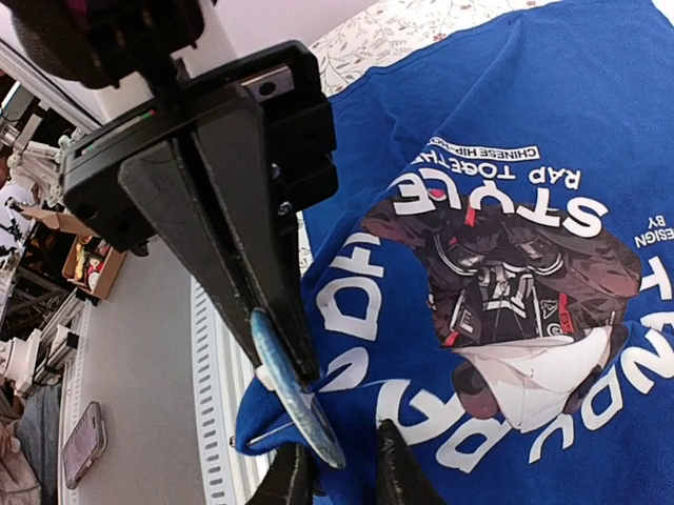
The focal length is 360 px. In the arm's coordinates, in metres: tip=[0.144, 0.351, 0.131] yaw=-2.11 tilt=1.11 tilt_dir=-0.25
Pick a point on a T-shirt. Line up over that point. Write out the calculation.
T-shirt: at (488, 295)
Where the gripper would land: (450, 440)
Gap right in the picture ≈ 0.038 m
Gap up in the picture ≈ 0.076 m
Picture right, in the arm's axes = (cos(yaw), sin(yaw)) = (cos(-2.11), sin(-2.11)) = (-0.513, -0.858)
Picture up, in the arm's axes = (-sin(yaw), cos(yaw)) = (0.858, -0.513)
Move = gap right × picture right + gap up × picture up = 0.038 × (-0.513, -0.858) + 0.076 × (0.858, -0.513) = (0.046, -0.072) m
Goal = tip + move = (0.144, 0.351) + (0.046, -0.072) = (0.190, 0.279) m
Length of the move = √(0.046² + (-0.072)²) = 0.085 m
Lined up to begin with (within 0.02 m)? 0.085 ≥ 0.02, so no
